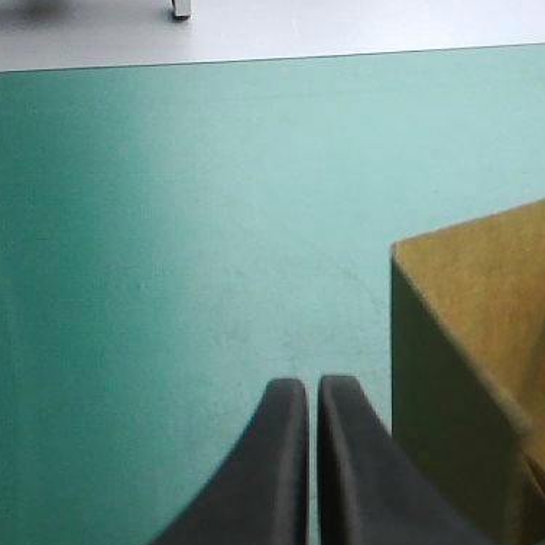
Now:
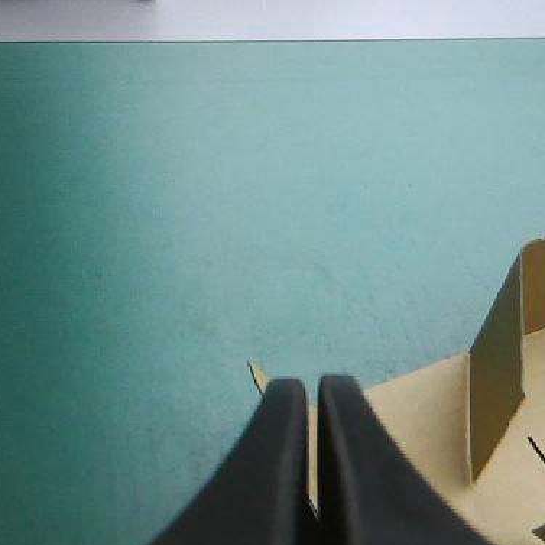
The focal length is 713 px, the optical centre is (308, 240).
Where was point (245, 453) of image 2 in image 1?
on the gripper
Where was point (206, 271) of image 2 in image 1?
[238, 279]
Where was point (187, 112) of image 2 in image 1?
[218, 128]
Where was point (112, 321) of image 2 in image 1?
[150, 329]
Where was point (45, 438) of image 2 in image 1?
[90, 441]
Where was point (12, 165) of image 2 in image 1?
[54, 185]
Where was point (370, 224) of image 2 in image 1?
[397, 231]
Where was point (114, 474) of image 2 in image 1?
[155, 474]
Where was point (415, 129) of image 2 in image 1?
[440, 137]
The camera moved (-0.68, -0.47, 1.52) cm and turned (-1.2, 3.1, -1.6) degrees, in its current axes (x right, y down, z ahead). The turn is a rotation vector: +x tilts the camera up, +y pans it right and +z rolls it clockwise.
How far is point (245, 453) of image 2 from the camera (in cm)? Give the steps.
In image 1: it moves with the camera, so can't triangulate
Depth by eye ≈ 9.1 cm
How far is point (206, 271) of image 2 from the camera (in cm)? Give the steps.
In image 1: (238, 279)
Lens distortion: small
Without the rotation = (238, 279) rotated by (1.2, -3.1, 1.6) degrees = (198, 262)
Disparity in y = 262 − 271 = -9 px, too small to triangulate
Depth by eye ≈ 46.3 cm
